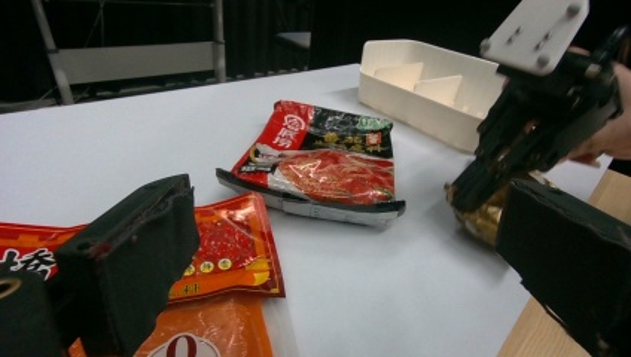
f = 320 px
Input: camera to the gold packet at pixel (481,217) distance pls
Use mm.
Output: 258 millimeters.
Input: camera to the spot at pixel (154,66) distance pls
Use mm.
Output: 1650 millimeters.
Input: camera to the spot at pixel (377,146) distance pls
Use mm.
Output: 364 millimeters.
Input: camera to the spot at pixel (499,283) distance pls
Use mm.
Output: 241 millimeters.
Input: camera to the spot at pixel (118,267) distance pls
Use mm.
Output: 57 millimeters.
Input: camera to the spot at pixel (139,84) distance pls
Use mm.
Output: 2081 millimeters.
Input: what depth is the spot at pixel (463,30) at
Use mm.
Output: 921 millimeters.
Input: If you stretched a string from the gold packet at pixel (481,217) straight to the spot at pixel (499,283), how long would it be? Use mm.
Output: 50 millimeters.
